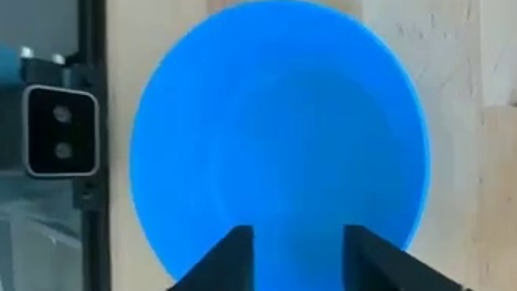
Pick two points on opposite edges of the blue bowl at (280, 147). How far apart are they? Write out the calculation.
True size ≈ 11.7 cm
Edge pixels: (148, 87), (416, 229)
Apparent size = √((416 - 148)² + (229 - 87)²) = 303 px
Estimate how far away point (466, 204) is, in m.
0.197
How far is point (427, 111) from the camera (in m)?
0.203
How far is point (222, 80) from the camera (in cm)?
21.6
